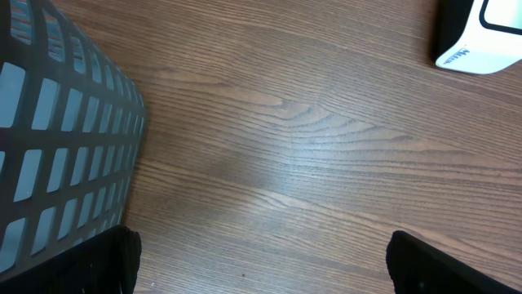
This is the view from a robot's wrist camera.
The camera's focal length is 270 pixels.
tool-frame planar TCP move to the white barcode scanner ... right: 258 mm and up: 40 mm
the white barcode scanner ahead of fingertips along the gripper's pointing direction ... 260 mm
